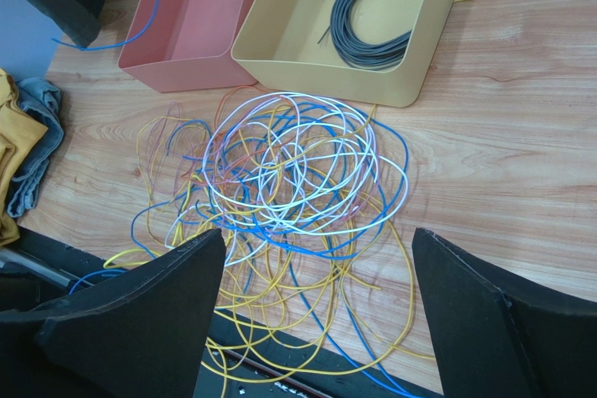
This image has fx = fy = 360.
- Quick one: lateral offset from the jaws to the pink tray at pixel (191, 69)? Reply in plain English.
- Roughly 14.2 centimeters left for the pink tray at pixel (191, 69).
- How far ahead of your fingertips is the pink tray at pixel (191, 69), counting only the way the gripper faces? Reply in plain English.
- 28.2 centimeters or so.
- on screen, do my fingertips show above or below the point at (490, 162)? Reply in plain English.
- The fingertips appear below the point at (490, 162) in the image.
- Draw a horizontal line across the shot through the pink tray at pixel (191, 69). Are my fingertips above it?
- No.
